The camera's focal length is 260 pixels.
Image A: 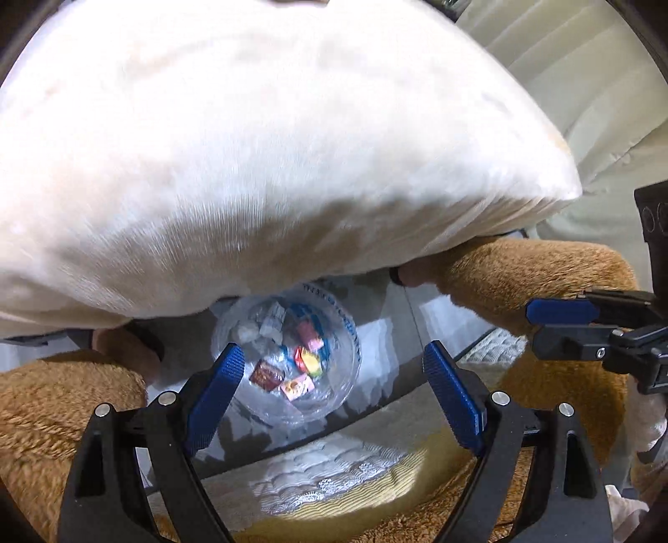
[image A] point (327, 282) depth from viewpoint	611 mm
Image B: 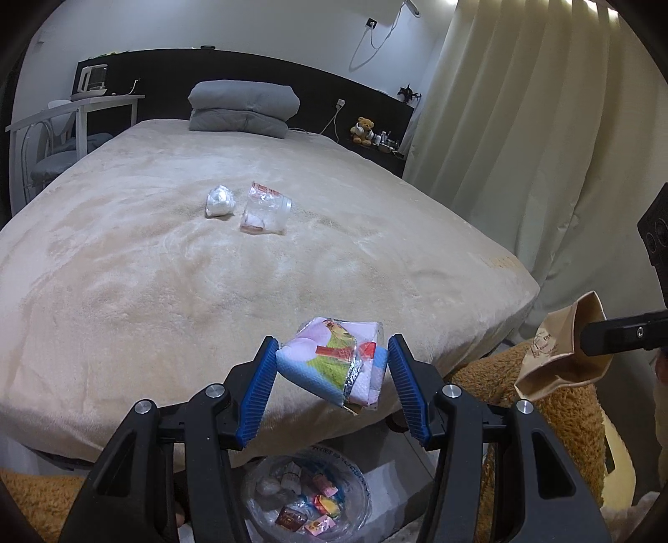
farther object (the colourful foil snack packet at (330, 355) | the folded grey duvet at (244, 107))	the folded grey duvet
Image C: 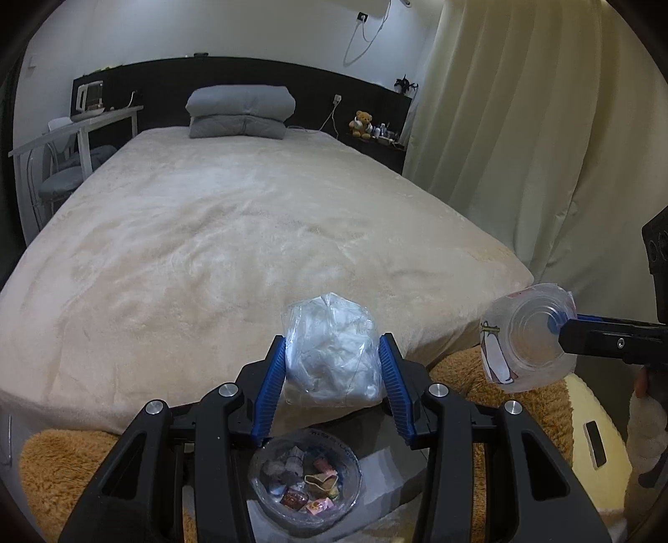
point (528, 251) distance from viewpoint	1050 mm
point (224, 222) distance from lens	488 mm
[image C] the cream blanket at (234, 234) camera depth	464 mm
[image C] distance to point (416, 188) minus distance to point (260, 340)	749 mm
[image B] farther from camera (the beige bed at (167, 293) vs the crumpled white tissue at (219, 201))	the crumpled white tissue
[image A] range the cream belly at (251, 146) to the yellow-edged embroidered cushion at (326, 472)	390 mm
